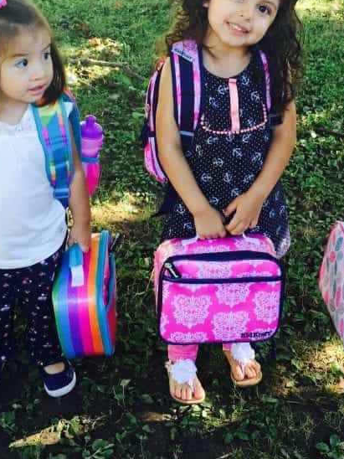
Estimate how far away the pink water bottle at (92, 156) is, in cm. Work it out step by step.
Opposite edges: (90, 115), (90, 197)
Physical span ≈ 28.7 cm
Span in pixels = 197 - 115 = 82 px
Focal length ≈ 670 px
Depth = focal length * physical span / span in pixels = 670 * 28.7 / 82 = 234.5 cm
